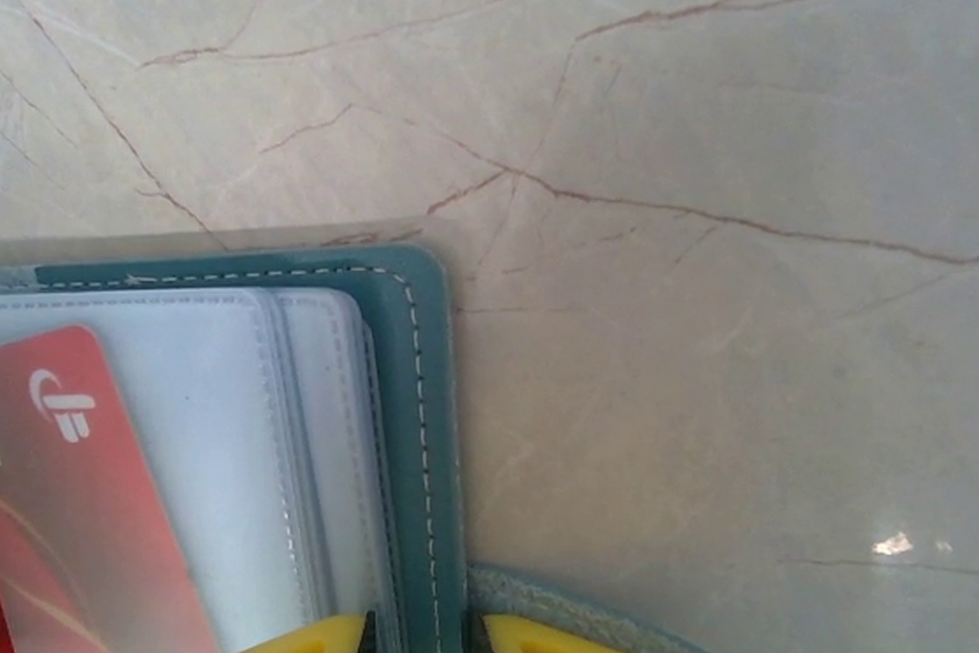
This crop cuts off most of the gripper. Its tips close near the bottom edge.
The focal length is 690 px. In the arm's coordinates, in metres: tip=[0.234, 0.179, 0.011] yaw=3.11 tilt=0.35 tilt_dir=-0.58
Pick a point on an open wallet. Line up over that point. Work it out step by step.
Open wallet: pixel (423, 494)
Going straight down, the gripper lands at: (425, 647)
Error right in the picture ~ 0.000 m
Error up in the picture ~ 0.022 m
Picture right, in the arm's axes = (cos(yaw), sin(yaw)) = (cos(3.11), sin(3.11)) = (-1.000, 0.032)
Picture up, in the arm's axes = (-sin(yaw), cos(yaw)) = (-0.032, -1.000)
Move = error right * picture right + error up * picture up = 0.000 * (-1.000, 0.032) + 0.022 * (-0.032, -1.000) = (-0.001, -0.022) m
Target = tip + move = (0.234, 0.179) + (-0.001, -0.022) = (0.233, 0.157) m
Distance to move = sqrt((-0.001)**2 + (-0.022)**2) = 0.022 m
Lined up already (within 0.02 m)? 0.022 >= 0.02, so no
